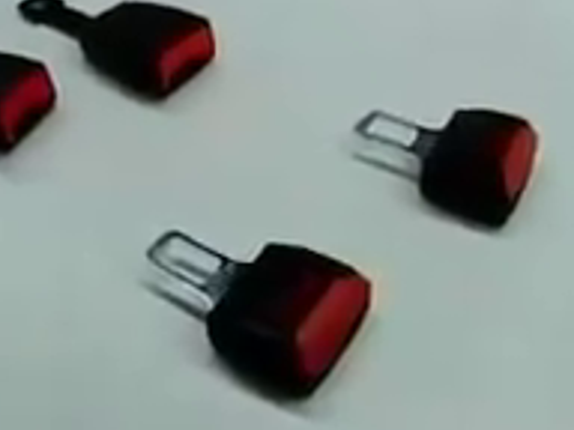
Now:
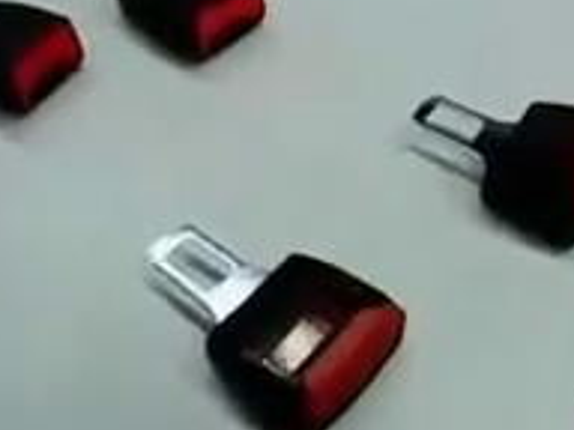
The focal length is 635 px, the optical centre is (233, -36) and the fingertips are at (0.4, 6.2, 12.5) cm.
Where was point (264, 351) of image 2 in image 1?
[259, 319]
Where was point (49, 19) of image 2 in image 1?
[24, 64]
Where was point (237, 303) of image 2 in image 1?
[226, 289]
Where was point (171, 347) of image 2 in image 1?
[170, 334]
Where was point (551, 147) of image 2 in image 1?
[478, 148]
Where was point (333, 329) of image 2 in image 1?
[315, 296]
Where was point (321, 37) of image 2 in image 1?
[267, 70]
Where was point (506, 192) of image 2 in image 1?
[442, 185]
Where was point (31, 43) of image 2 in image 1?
[11, 85]
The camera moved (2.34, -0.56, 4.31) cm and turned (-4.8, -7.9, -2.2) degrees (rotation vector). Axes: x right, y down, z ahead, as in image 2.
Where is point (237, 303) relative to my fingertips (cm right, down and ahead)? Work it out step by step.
Match in image 1: (226, 289)
Lens distortion: large, but it mostly cancels out here
Without the rotation = (226, 289) rotated by (4.8, 7.9, 2.2) degrees = (301, 227)
Shift in y = 227 - 303 = -76 px
Pixels from centre = 227 - (-36) = 263 px
Depth = (focal length * move down - pixels from centre * move ahead) / shift = (635 * (-0.56) - 263 * 4.31) / (-76) = (-355.6 - 1133.53) / (-76) = -1489.13 / (-76) = 19.6 cm
Right of the camera ≈ 0.2 cm
Down from the camera ≈ 11.7 cm
From the fingertips = (right, down, depth) - fingertips = (0.2, 11.7, 19.6) - (0.4, 6.2, 12.5) = (-0.2, 5.5, 7.1) cm
Between the fingers? no
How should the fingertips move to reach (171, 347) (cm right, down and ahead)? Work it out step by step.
Match in image 1: (170, 334)
Lens distortion: large, but it mostly cancels out here
Without the rotation = (170, 334) rotated by (4.8, 7.9, 2.2) degrees = (246, 263)
Shift in y = 263 - 347 = -84 px
Pixels from centre = 263 - (-36) = 299 px
Depth = (focal length * move down - pixels from centre * move ahead) / shift = (635 * (-0.56) - 299 * 4.31) / (-84) = (-355.6 - 1288.69) / (-84) = -1644.29 / (-84) = 19.6 cm
Right of the camera ≈ -2.2 cm
Down from the camera ≈ 13.7 cm
From the fingertips = (right, down, depth) - fingertips = (-2.2, 13.7, 19.6) - (0.4, 6.2, 12.5) = (-2.6, 7.5, 7.1) cm
Between the fingers? no
